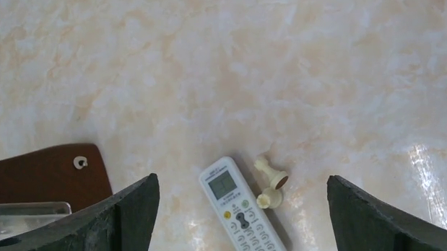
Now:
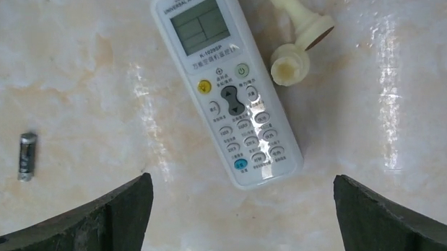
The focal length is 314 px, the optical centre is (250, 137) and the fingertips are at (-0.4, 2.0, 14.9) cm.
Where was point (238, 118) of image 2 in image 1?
[246, 230]
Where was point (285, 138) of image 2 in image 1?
[273, 238]
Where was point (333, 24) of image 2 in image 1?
[287, 174]
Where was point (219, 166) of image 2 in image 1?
out of view
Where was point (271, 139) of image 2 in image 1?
[265, 240]
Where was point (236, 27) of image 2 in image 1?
[239, 182]
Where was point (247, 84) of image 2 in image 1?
[248, 211]
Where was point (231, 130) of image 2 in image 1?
[243, 237]
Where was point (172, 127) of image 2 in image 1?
[213, 243]
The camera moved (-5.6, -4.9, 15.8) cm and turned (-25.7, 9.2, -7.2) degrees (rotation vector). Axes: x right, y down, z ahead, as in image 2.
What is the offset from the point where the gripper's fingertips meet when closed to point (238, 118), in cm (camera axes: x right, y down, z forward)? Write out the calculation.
Match in image 1: (246, 230)
Lens distortion: small
With the camera's turn undone = (246, 230) rotated by (25.7, -9.2, 7.2) degrees = (192, 82)
Shift in x = 192 - 238 = -46 px
Pixels from centre = 192 - 250 = -58 px
Depth = (focal length * move right - pixels from centre * move ahead) / shift = (314 * (-5.6) - (-58) * 15.8) / (-46) = (-1758.4 - (-916.4)) / (-46) = -842 / (-46) = 18.3 cm
Right of the camera = (x - centre x) * depth / focal length = (238 - 250) * 18.3 / 314 = -0.7 cm
Down from the camera = (y - centre y) * depth / focal length = (118 - 137) * 18.3 / 314 = -1.1 cm
From the fingertips = (right, down, depth) - fingertips = (-0.7, -1.1, 18.3) - (-0.4, 2.0, 14.9) = (-0.3, -3.1, 3.4) cm
Would the fingertips close on that exact spot? no
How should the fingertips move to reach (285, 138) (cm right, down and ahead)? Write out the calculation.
Match in image 1: (273, 238)
Lens distortion: small
With the camera's turn undone = (273, 238) rotated by (25.7, -9.2, 7.2) degrees = (218, 93)
Shift in x = 218 - 285 = -67 px
Pixels from centre = 218 - 250 = -32 px
Depth = (focal length * move right - pixels from centre * move ahead) / shift = (314 * (-5.6) - (-32) * 15.8) / (-67) = (-1758.4 - (-505.6)) / (-67) = -1252.8 / (-67) = 18.7 cm
Right of the camera = (x - centre x) * depth / focal length = (285 - 250) * 18.7 / 314 = 2.1 cm
Down from the camera = (y - centre y) * depth / focal length = (138 - 137) * 18.7 / 314 = 0.1 cm
From the fingertips = (right, down, depth) - fingertips = (2.1, 0.1, 18.7) - (-0.4, 2.0, 14.9) = (2.5, -1.9, 3.8) cm
Would the fingertips close on that exact spot? no
